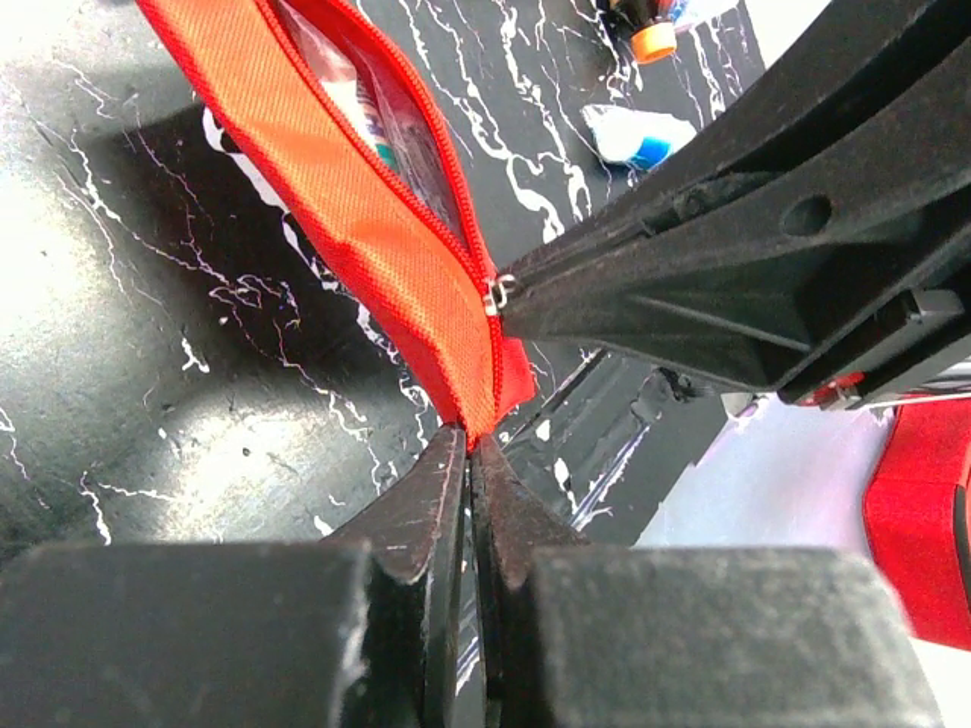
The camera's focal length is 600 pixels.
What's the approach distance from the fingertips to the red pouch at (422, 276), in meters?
0.028
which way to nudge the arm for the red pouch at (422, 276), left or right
left
